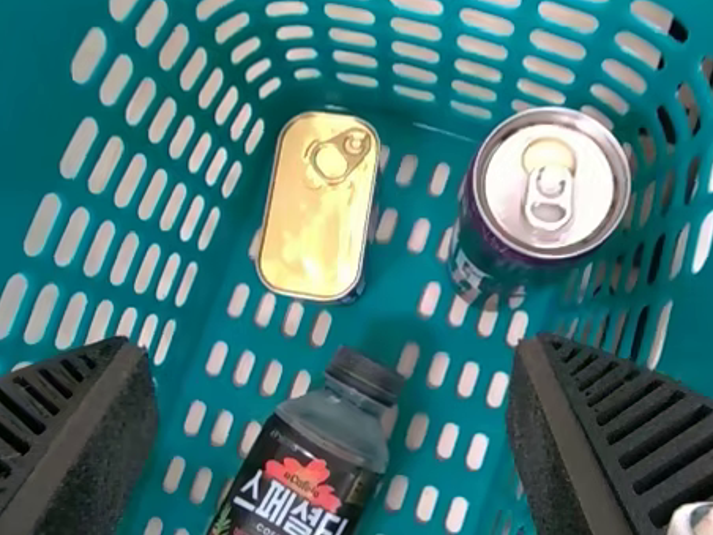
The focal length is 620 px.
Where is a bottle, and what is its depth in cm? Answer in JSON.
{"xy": [284, 521], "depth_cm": 28.6}
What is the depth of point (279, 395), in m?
0.366
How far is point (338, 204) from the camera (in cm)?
32.6
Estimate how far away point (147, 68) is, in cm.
26.2
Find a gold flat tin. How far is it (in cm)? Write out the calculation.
Position in the image: (319, 209)
Edge pixels: (303, 299), (334, 114)
Apparent size = √((334 - 303)² + (299 - 114)²) = 188 px
Physical size ≈ 10.2 cm
Depth = focal length × physical size / apparent size = 620 × 10.2 / 188 = 33.6 cm
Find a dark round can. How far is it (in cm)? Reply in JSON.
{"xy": [552, 187], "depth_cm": 21.5}
